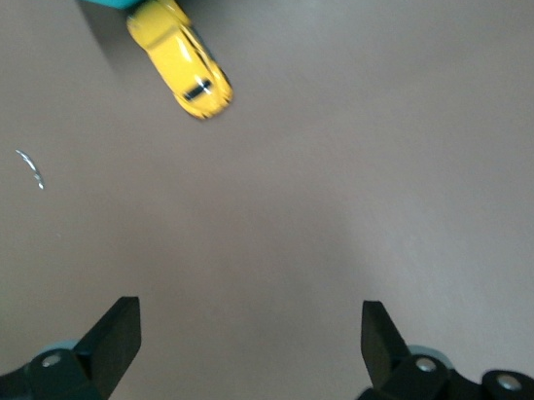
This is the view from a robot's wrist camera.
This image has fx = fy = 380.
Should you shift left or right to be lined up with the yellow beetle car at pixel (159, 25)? Left.
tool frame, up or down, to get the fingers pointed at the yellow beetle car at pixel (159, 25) Up.
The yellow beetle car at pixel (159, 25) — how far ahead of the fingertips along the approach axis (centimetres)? Roughly 16.2 cm.
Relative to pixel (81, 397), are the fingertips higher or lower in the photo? Higher.
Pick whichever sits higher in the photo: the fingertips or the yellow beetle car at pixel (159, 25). The yellow beetle car at pixel (159, 25).
